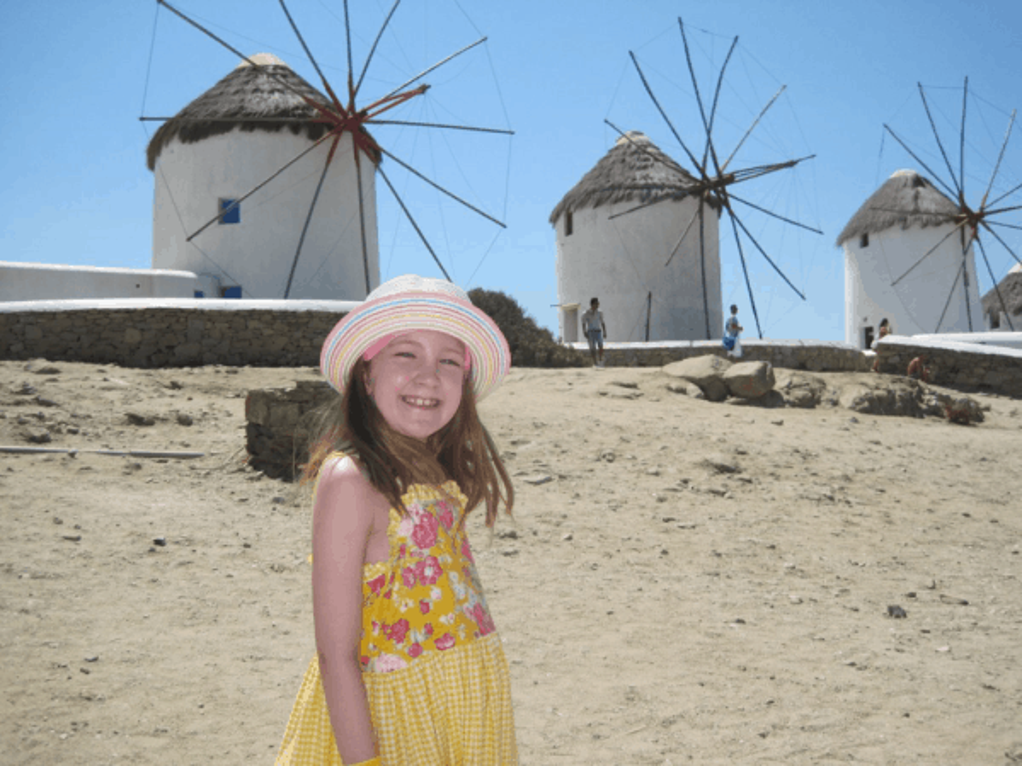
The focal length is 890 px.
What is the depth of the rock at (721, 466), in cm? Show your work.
Opposite edges: (702, 462), (740, 470)
Actual size ≈ 33.2 cm
Size in the image = √((740 - 702)² + (470 - 462)²) = 39 px
Distance from the camera = focal length · actual size / size in the image = 890 · 33.2 / 39 = 757.6 cm
